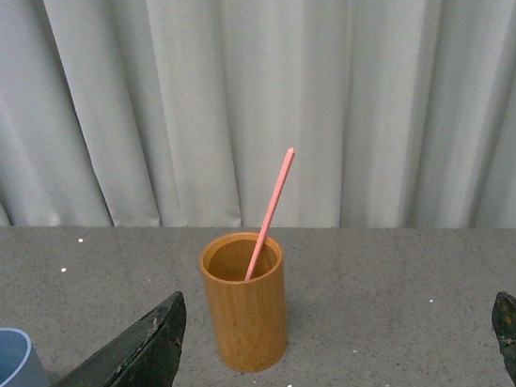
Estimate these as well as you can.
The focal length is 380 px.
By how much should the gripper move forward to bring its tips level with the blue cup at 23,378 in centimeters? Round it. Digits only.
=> 12
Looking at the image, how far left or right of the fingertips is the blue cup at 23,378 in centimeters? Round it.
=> left 23
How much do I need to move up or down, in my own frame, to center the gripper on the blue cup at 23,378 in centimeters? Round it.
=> down 19
